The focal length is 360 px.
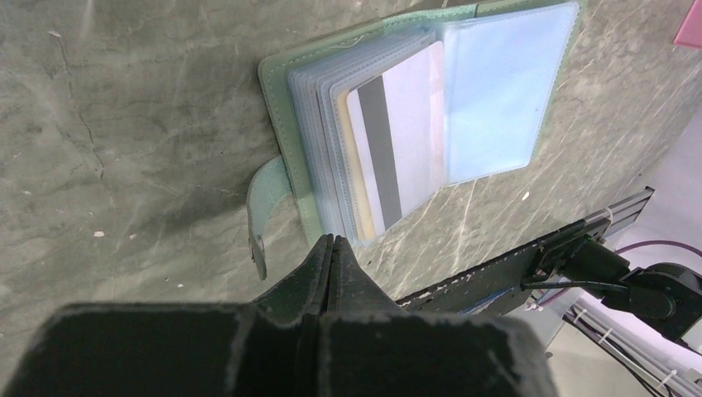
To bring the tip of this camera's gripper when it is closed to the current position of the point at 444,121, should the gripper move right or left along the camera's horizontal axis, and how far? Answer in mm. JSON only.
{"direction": "right", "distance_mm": 55}

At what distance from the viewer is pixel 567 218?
0.439 metres

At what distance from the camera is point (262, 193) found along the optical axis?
0.158 meters

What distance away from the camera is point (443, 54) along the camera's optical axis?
156 mm

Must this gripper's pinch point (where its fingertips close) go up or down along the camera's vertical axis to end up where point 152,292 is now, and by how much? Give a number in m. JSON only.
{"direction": "down", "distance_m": 0.023}

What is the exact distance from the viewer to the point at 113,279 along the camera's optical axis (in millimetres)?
144

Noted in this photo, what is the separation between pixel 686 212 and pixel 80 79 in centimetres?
83.0

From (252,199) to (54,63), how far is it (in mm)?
79

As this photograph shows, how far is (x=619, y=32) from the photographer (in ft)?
0.894

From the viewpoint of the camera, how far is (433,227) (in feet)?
0.866

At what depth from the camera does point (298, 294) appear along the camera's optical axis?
0.282 ft

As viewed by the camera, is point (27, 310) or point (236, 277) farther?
point (236, 277)

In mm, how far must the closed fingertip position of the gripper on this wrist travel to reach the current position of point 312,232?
44

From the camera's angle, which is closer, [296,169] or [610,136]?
[296,169]

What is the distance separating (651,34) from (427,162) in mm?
281

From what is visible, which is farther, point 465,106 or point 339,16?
point 465,106

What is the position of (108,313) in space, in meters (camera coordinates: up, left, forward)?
(-0.011, 0.023, 0.034)

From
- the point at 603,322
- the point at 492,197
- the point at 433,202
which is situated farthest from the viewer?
the point at 603,322

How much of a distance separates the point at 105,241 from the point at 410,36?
145 mm

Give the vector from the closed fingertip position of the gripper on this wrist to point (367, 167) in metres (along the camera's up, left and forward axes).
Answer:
(0.032, -0.014, 0.011)

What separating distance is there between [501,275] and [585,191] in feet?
0.490

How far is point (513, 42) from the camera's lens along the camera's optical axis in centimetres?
16.2

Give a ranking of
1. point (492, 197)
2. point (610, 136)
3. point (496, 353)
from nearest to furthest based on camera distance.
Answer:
point (496, 353)
point (492, 197)
point (610, 136)

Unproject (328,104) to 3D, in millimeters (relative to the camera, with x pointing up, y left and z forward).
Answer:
(36, 8, 136)

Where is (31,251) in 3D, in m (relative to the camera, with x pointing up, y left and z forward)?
(-0.017, 0.109, 0.121)

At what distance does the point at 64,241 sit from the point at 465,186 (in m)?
0.231

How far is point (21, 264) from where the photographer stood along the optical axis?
0.121 metres
